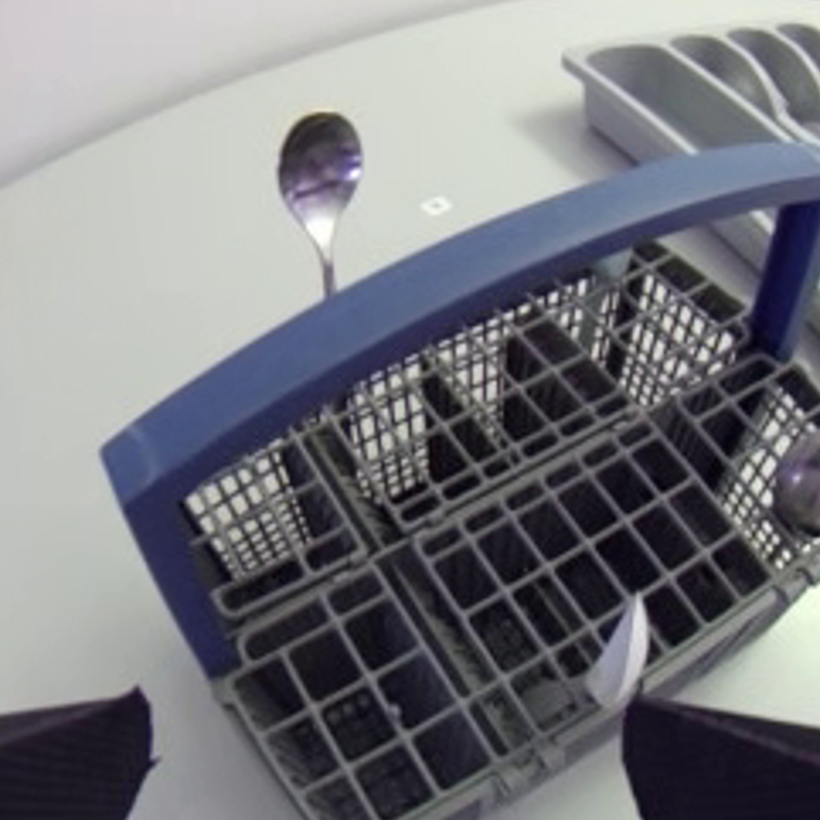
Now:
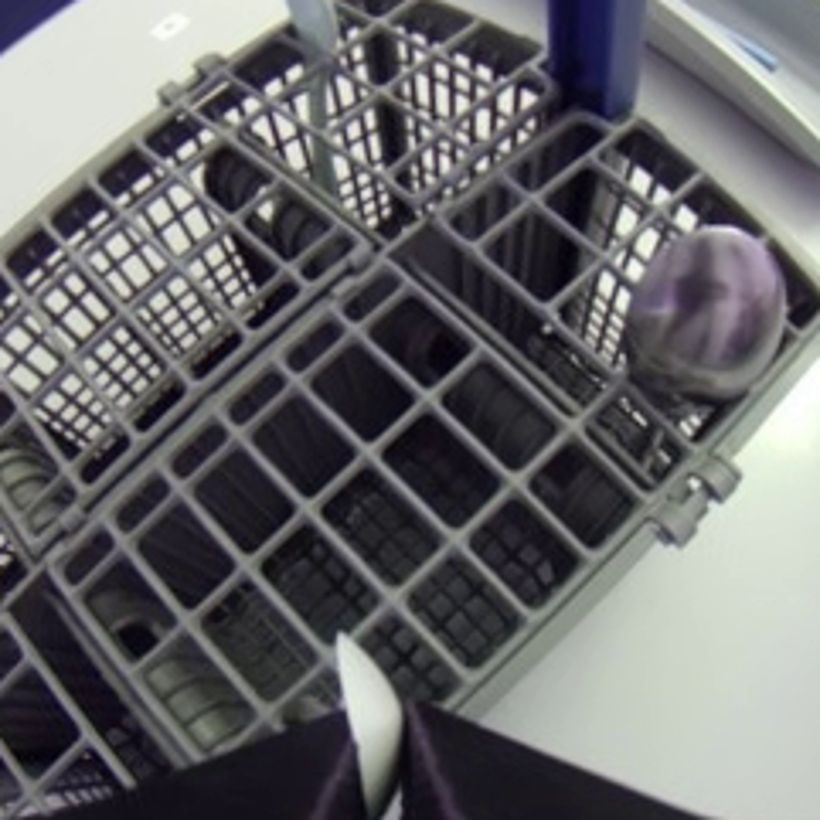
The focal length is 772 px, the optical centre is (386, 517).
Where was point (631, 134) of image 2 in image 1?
[788, 372]
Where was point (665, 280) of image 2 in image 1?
[799, 459]
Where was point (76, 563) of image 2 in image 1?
[432, 541]
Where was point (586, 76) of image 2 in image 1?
[768, 331]
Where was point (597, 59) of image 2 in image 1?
[779, 322]
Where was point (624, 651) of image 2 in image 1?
hidden
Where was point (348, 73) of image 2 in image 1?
[627, 296]
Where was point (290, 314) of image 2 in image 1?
[588, 433]
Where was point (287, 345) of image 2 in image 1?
[584, 449]
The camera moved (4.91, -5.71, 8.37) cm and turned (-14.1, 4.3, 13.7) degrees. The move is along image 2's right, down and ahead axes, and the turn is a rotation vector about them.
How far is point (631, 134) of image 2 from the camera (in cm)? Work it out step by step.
In image 1: (788, 372)
Lens distortion: too large to triangulate
Depth ≈ 14.4 cm
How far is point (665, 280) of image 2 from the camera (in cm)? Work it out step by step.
In image 1: (799, 459)
Lens distortion: too large to triangulate
Depth ≈ 11.8 cm
